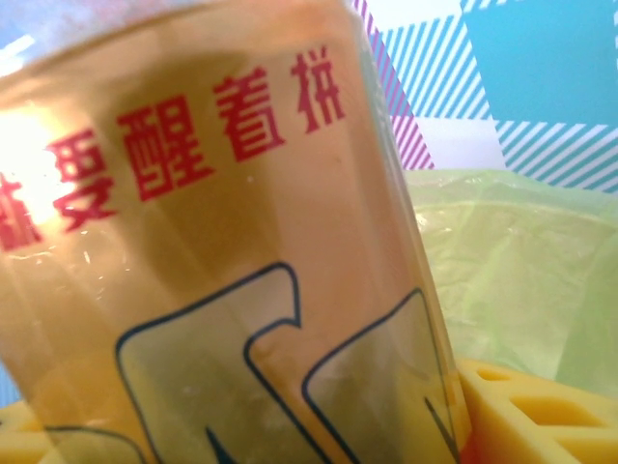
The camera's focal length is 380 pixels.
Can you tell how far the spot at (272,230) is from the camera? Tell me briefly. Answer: The spot at (272,230) has a depth from the camera of 5.8cm.
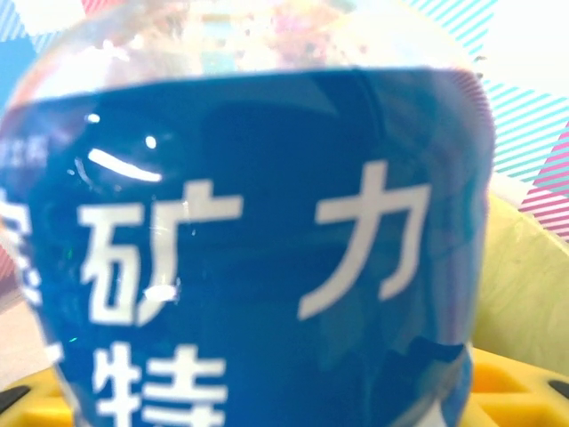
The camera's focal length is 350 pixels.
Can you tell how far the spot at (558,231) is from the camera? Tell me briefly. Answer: The spot at (558,231) has a depth from the camera of 35.1cm.
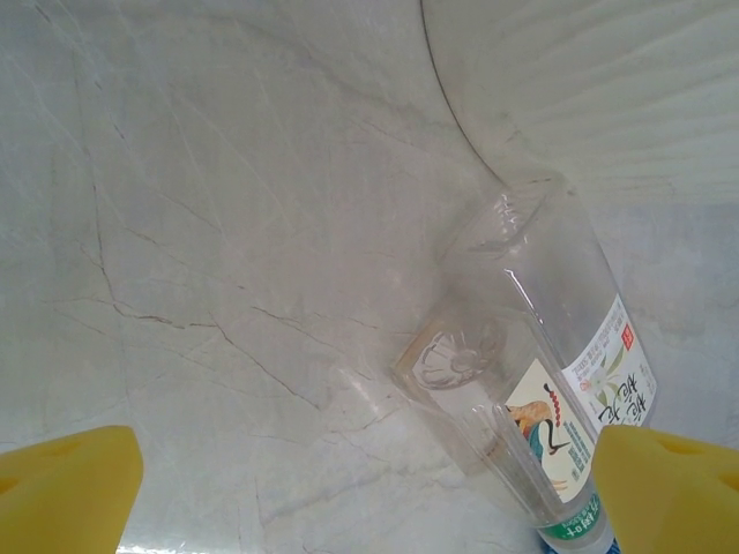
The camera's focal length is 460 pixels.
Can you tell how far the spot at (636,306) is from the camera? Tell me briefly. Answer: The spot at (636,306) has a depth from the camera of 35.1cm.
